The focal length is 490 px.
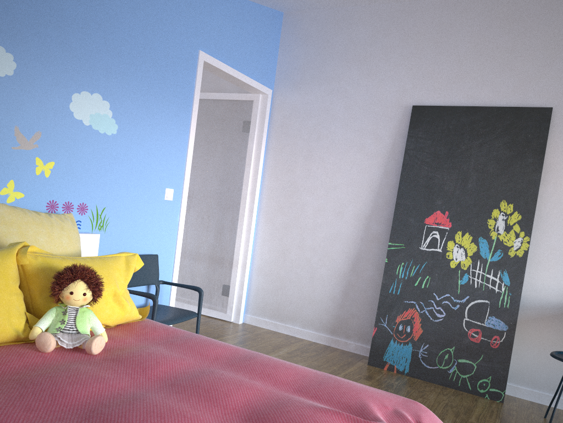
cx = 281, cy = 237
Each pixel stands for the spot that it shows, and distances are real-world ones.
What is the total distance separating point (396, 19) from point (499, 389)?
286 cm

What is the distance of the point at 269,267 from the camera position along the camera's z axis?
14.4 ft

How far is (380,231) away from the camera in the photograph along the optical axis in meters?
3.91

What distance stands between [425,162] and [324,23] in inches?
60.4

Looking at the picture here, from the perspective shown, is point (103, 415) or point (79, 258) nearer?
point (103, 415)

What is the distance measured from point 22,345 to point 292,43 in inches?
136

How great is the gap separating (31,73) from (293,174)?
2.32m

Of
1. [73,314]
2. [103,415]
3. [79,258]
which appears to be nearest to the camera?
[103,415]

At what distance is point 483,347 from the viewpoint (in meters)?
3.35

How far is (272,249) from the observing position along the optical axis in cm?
439

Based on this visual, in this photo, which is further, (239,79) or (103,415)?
(239,79)

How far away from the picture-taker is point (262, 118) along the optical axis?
14.2 ft

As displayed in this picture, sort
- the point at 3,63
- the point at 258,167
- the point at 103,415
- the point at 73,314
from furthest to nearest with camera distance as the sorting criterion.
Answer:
the point at 258,167
the point at 3,63
the point at 73,314
the point at 103,415

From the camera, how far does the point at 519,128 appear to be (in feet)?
11.1

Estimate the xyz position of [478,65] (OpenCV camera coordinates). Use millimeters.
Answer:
(1440, -1261, 3566)

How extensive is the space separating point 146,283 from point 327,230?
1.62 m

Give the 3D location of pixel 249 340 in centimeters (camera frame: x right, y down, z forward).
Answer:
(-26, 83, 397)

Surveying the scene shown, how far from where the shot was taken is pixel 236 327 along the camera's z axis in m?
4.31

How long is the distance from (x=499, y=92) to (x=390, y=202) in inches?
43.3

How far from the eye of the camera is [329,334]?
4112 millimetres

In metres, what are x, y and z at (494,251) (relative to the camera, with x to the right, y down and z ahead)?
(1.48, 0.09, 3.38)

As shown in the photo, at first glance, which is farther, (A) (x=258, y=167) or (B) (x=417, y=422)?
(A) (x=258, y=167)

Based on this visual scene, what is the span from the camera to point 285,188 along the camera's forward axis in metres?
4.33
